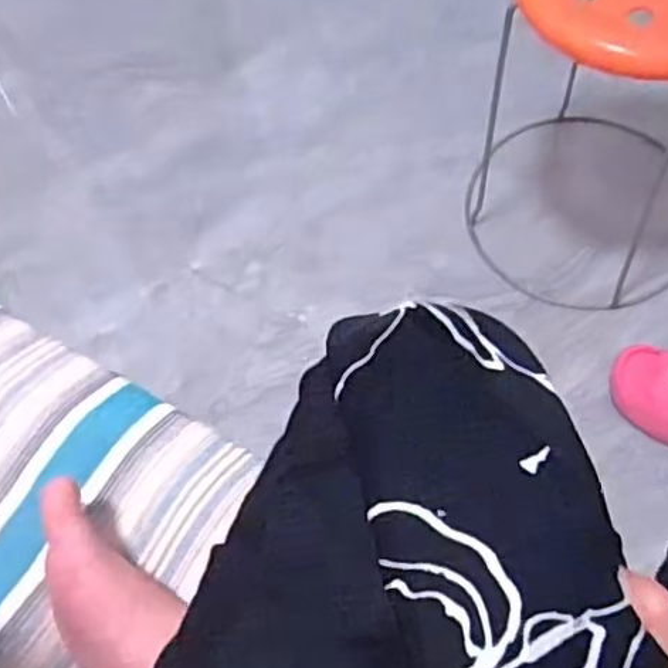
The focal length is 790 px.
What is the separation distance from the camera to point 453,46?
4.759ft

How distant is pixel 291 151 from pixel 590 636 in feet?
4.012

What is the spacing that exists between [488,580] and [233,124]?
4.248 ft

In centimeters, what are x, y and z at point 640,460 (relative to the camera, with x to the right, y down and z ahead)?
(40.4, 16.7, 102.4)

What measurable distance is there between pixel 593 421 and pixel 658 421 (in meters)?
0.084

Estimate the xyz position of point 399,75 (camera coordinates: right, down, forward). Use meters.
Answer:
(0.118, -0.461, 1.434)

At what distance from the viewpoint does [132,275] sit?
1.243 metres

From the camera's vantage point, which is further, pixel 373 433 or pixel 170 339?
pixel 170 339

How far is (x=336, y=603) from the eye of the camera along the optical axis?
0.761 feet

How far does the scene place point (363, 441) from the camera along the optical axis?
253 mm

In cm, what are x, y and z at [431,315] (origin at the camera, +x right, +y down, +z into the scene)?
(3.4, -0.6, 27.5)

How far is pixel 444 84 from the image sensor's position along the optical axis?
1.397 meters

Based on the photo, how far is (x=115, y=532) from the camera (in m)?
0.505

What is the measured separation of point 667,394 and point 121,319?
76.5cm

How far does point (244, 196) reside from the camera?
1.310 m

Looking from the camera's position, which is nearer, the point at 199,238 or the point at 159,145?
the point at 199,238

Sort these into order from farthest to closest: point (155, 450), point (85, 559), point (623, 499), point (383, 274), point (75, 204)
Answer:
1. point (75, 204)
2. point (383, 274)
3. point (623, 499)
4. point (155, 450)
5. point (85, 559)

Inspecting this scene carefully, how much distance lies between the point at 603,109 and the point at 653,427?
0.539m

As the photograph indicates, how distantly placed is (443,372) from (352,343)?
32 millimetres

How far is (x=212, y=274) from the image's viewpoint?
3.960 feet

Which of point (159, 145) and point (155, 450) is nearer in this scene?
point (155, 450)

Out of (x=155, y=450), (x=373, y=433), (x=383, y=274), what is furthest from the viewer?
(x=383, y=274)

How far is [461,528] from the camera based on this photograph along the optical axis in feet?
0.740
